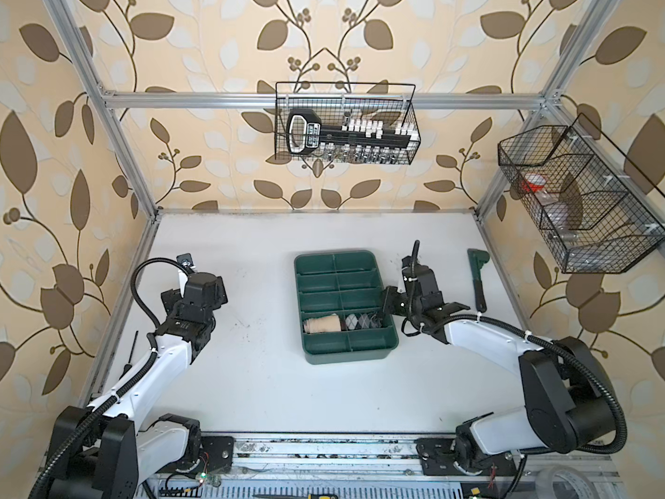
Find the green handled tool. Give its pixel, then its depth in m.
(476, 258), 1.081 m
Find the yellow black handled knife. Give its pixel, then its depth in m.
(322, 498), 0.697 m
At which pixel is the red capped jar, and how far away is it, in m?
(534, 182), 0.820 m
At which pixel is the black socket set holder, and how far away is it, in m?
(306, 132), 0.849 m
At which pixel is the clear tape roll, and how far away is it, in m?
(568, 495), 0.709 m
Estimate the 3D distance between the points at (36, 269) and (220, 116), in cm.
59.4
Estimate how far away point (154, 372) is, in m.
0.512
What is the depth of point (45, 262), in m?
0.759
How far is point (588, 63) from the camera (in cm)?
82.2
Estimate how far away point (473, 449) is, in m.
0.653
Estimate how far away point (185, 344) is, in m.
0.584
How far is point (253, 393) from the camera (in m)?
1.242
